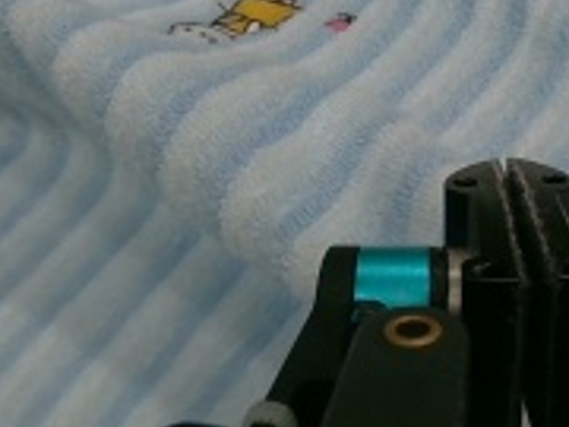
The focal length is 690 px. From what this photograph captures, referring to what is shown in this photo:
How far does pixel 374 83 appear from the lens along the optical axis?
18.7cm

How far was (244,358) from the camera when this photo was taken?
16.0 cm

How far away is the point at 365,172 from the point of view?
0.158 m

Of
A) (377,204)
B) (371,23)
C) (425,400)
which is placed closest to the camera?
(425,400)

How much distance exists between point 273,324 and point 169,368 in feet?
0.084

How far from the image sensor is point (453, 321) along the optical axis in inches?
2.69

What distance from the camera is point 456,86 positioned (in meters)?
0.177

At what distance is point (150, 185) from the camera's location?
19.1 centimetres

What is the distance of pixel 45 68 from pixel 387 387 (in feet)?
0.560

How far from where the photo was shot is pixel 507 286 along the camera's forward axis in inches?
3.00

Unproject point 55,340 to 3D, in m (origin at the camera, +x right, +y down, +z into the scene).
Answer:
(-0.054, 0.031, 0.185)

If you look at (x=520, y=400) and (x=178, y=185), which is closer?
(x=520, y=400)

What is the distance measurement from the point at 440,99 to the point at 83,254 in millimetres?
102

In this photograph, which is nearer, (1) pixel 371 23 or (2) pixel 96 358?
(2) pixel 96 358

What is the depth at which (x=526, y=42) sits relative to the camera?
6.98 inches

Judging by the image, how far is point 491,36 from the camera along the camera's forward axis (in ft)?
0.602

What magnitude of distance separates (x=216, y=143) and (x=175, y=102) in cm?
1.7

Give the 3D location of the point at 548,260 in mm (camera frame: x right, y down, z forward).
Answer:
(31, 6, 77)

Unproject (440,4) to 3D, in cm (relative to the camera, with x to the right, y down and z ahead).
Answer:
(4.6, -6.2, 19.8)

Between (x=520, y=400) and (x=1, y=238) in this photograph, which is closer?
(x=520, y=400)

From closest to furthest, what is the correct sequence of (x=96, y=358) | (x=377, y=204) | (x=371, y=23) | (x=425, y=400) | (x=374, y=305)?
(x=425, y=400) → (x=374, y=305) → (x=377, y=204) → (x=96, y=358) → (x=371, y=23)

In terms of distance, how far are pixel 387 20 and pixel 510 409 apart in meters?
0.149

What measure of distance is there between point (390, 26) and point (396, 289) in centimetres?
13.8
